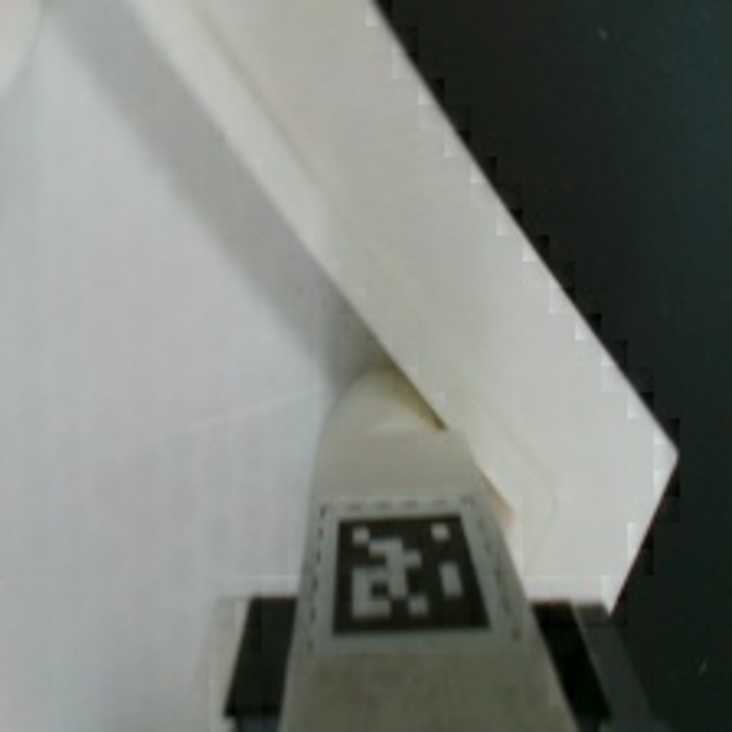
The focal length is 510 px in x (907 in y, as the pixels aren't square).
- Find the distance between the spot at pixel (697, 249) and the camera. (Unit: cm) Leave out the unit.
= 13.9
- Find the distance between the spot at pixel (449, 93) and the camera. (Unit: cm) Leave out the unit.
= 12.8
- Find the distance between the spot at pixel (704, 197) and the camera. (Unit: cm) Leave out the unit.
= 13.7
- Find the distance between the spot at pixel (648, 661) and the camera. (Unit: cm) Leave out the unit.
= 15.3
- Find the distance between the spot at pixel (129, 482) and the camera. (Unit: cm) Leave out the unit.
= 13.0
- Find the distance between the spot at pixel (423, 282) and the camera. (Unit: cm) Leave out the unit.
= 10.5
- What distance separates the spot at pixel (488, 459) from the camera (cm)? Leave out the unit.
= 11.1
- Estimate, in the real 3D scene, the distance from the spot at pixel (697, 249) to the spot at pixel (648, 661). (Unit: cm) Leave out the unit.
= 6.8
